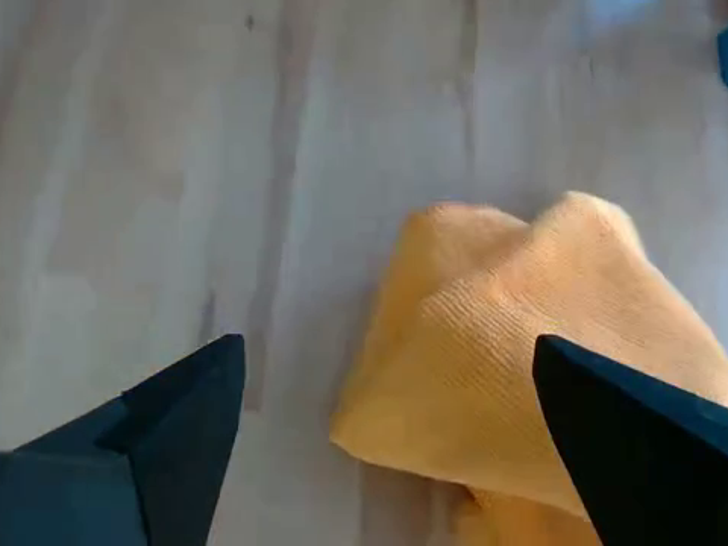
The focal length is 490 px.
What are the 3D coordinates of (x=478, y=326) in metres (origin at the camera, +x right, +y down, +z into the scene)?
(0.034, 0.016, 0.148)

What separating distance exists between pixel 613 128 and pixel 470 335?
208 millimetres

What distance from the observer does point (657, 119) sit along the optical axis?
30.2 centimetres

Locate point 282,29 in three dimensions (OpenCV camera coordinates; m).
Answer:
(-0.039, -0.117, 0.234)

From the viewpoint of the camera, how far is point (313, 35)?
0.783ft

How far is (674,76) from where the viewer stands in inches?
12.53

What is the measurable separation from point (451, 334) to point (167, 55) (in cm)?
17.2

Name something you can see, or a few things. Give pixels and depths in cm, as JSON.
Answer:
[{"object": "cloth", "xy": [490, 357], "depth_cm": 14.5}]

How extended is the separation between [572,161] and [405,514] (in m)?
0.201

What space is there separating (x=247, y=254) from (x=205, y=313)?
2.9cm

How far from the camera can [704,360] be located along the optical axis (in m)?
0.161

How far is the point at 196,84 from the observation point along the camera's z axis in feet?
0.698

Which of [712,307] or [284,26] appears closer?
[284,26]

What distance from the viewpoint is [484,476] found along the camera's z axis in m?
0.154

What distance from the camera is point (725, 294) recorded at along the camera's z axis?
282 millimetres

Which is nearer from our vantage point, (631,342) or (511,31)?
(631,342)

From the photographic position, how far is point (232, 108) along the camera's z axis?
0.707 feet

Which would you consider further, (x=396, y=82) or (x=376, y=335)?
(x=396, y=82)
